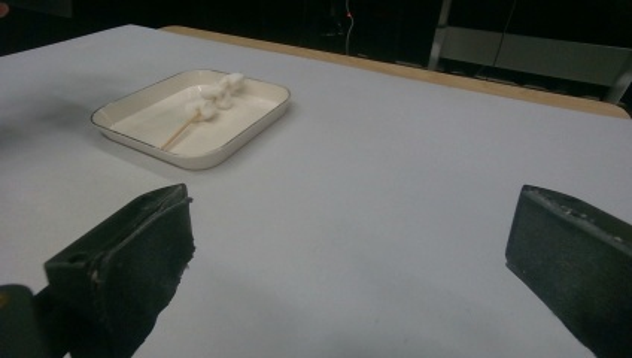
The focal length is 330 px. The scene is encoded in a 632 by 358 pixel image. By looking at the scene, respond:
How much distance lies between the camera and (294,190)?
24.6 cm

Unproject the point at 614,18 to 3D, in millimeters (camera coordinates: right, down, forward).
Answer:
(1272, -680, 1375)

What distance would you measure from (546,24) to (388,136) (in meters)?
1.680

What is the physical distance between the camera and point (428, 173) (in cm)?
26.2

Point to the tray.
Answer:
(246, 126)

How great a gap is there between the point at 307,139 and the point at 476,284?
0.181 m

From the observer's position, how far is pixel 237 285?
182mm

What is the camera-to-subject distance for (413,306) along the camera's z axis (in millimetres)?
173

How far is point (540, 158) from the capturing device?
0.278 meters

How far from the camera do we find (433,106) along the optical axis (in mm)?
353

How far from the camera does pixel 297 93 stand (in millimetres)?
380

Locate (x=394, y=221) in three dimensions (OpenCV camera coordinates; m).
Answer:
(0.054, 0.029, 0.221)

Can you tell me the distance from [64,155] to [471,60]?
1710mm

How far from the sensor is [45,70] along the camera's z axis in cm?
43.2

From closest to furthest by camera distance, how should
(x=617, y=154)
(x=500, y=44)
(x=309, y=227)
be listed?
(x=309, y=227), (x=617, y=154), (x=500, y=44)

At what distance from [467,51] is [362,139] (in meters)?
1.543

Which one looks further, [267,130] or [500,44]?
[500,44]

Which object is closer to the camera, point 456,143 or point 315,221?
point 315,221
